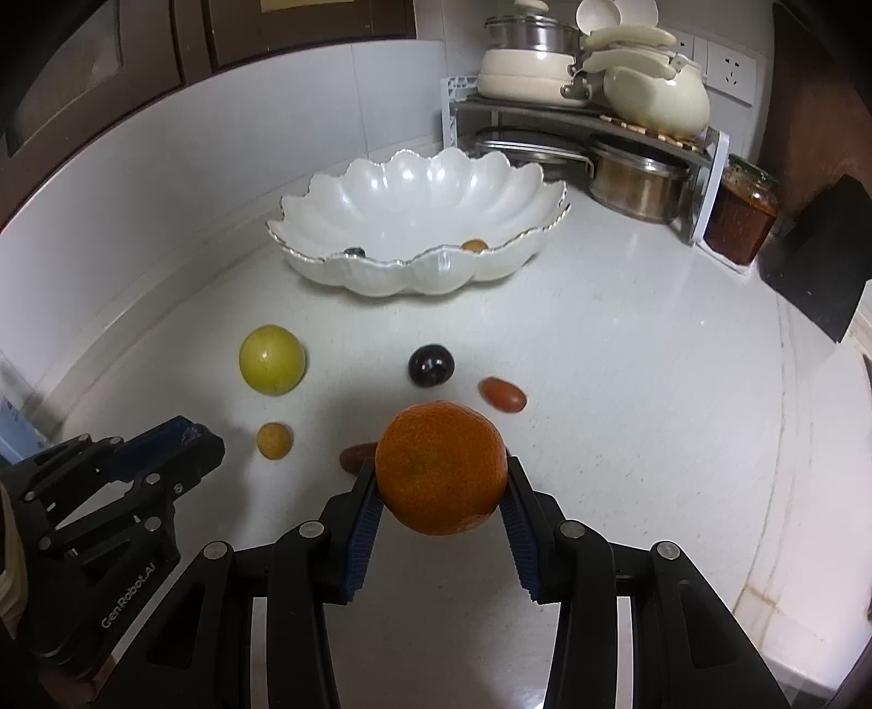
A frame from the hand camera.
In real life, the bigger of the orange located at 440,456 and the dark fruit located at 431,362 is the orange.
Along the camera's depth axis, the dark fruit located at 431,362 relative to the bowl located at 410,210 is closer.
toward the bowl located at 410,210, the camera-relative depth direction for the orange located at 440,456: farther
The way the dark fruit located at 431,362 must go, vertically in the frame, to land at the bowl located at 410,210 is up.
For the bowl located at 410,210 versus the orange located at 440,456 in the camera frame, the vertical direction is up.
